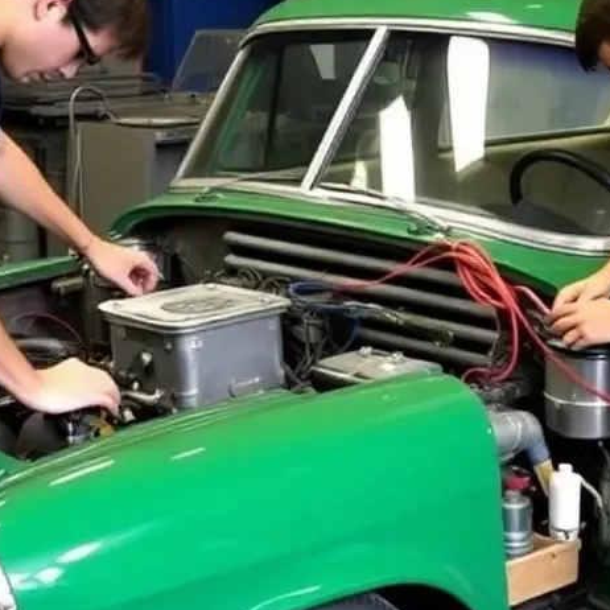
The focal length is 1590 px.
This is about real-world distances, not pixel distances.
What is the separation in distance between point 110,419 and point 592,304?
943 mm

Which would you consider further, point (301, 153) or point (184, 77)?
point (184, 77)

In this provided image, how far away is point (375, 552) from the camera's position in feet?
8.54

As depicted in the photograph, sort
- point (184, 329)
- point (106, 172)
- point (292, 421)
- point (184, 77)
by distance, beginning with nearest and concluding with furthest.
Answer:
point (292, 421) < point (184, 329) < point (106, 172) < point (184, 77)

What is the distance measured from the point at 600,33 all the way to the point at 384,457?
2.82ft

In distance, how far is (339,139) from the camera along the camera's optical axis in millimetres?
3687

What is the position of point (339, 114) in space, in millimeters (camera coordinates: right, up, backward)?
(82, 447, -3707)

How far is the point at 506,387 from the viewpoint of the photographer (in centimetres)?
320

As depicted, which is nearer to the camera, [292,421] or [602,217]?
[292,421]

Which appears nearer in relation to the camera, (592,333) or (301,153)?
(592,333)

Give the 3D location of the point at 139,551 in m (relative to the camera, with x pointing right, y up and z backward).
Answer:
(-0.24, -0.36, -2.33)

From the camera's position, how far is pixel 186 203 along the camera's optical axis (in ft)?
12.5

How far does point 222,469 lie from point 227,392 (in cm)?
69

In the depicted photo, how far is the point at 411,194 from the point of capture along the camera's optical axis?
357cm

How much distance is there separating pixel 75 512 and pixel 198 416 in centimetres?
39

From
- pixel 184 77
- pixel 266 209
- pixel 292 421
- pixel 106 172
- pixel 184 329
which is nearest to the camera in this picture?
pixel 292 421

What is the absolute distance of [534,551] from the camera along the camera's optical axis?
10.1 feet

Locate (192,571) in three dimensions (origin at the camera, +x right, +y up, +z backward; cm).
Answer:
(-17, -40, -237)

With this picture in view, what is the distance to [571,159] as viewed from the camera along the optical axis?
3406mm

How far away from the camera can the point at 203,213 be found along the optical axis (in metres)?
3.76

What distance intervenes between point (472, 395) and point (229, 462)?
53 centimetres

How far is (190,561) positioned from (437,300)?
110 cm

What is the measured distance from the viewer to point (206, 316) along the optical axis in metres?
3.11
